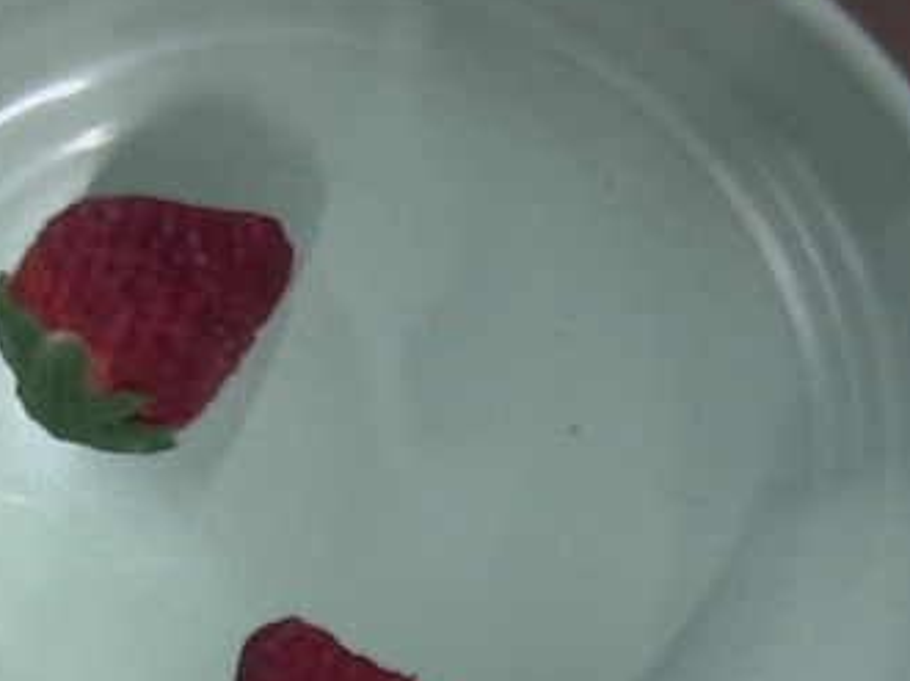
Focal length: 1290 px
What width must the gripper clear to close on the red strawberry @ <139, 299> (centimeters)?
It measures about 2.9 cm.
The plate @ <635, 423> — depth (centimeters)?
Maybe 17.8 cm.
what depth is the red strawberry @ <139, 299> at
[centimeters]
Approximately 15.3 cm.
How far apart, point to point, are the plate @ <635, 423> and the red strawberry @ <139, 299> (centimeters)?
Around 7.2 cm, point to point.
